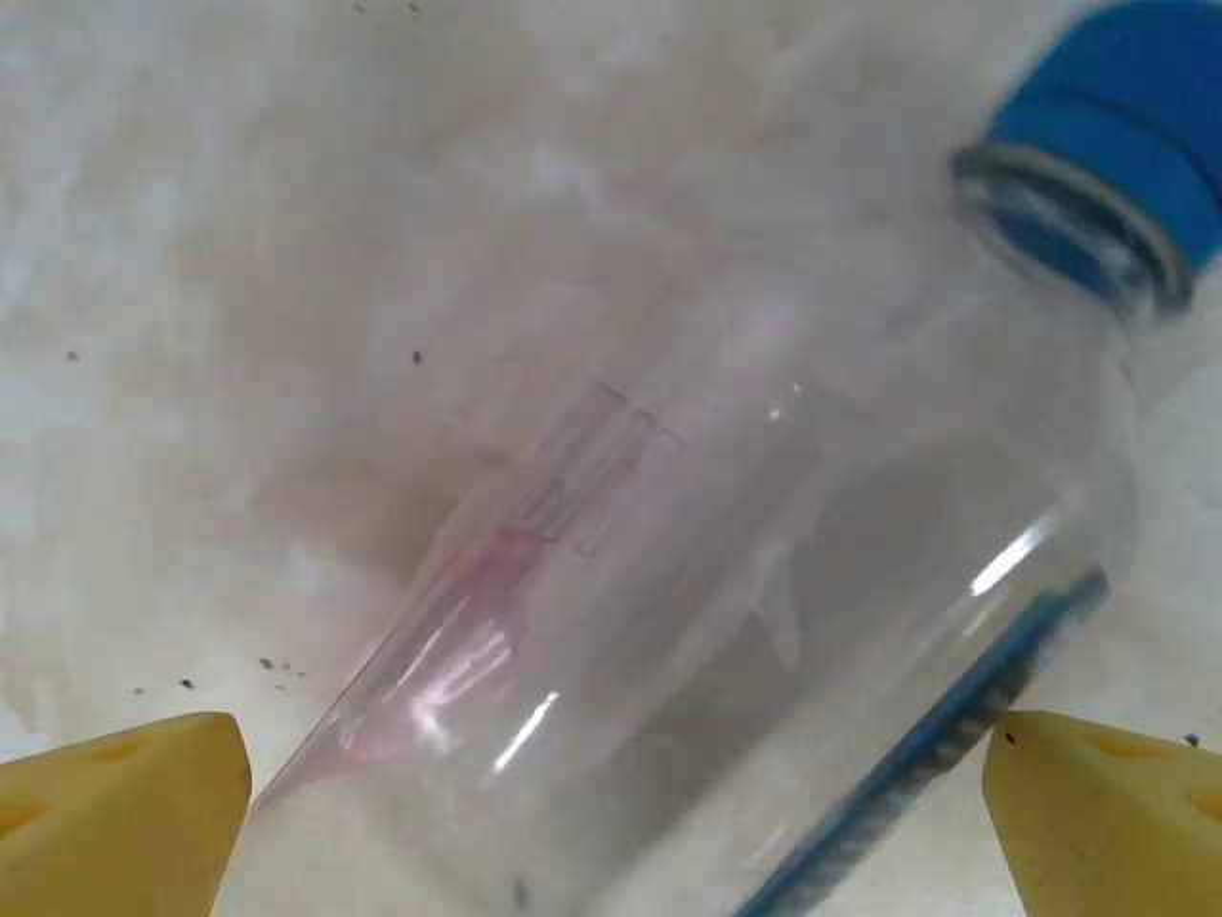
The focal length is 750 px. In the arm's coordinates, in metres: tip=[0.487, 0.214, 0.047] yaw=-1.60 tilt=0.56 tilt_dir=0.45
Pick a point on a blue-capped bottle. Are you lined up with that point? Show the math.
Blue-capped bottle: at (764, 575)
Spot straight below the gripper: (671, 685)
Offset right in the picture ≈ 0.016 m
Offset up in the picture ≈ 0.018 m
Picture right, in the arm's axes = (cos(yaw), sin(yaw)) = (cos(-1.60), sin(-1.60)) = (-0.029, -1.000)
Picture up, in the arm's axes = (-sin(yaw), cos(yaw)) = (1.000, -0.029)
Move = offset right × picture right + offset up × picture up = 0.016 × (-0.029, -1.000) + 0.018 × (1.000, -0.029) = (0.018, -0.017) m
Target = tip + move = (0.487, 0.214) + (0.018, -0.017) = (0.505, 0.197) m
Length of the move = √(0.018² + (-0.017)²) = 0.025 m
Lined up (within 0.02 m)? 0.025 ≥ 0.02, so no
